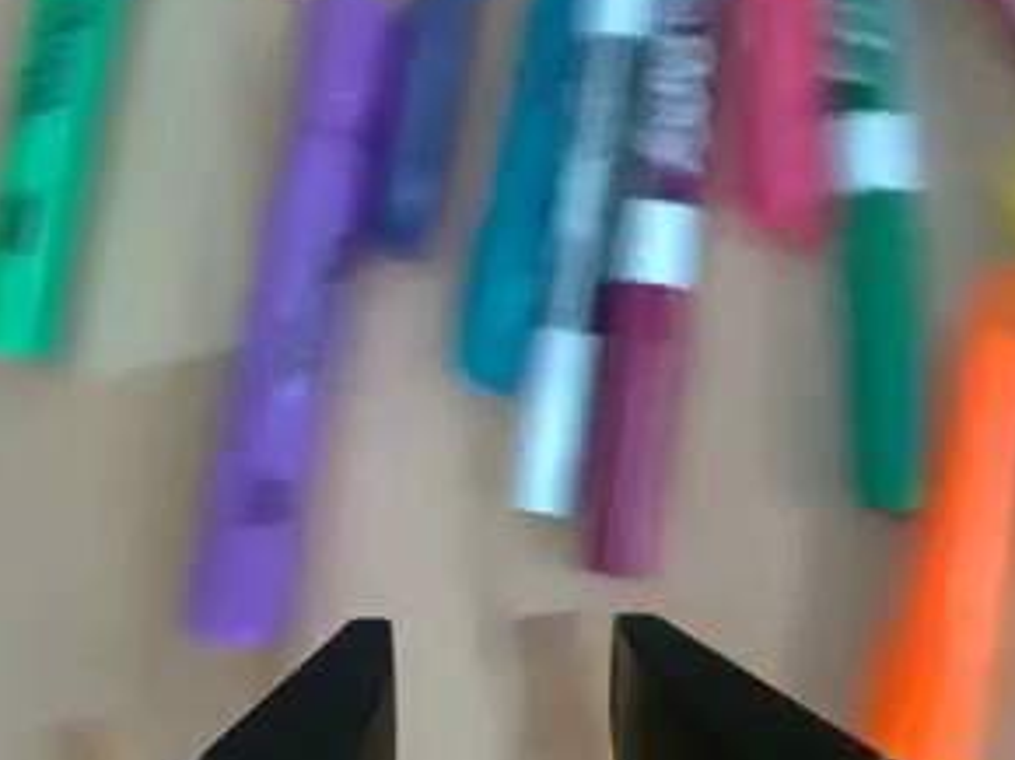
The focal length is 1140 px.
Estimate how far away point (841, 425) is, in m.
0.176
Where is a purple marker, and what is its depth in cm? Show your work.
Pixel: (271, 411)
Edge pixels: (251, 304), (334, 319)
Apparent span = √((334 − 251)² + (319 − 304)²) = 84 px
Actual span ≈ 1.5 cm
Depth = focal length × actual span / apparent span = 1140 × 1.5 / 84 = 20.4 cm
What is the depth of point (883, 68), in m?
0.169
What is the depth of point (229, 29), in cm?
22.7
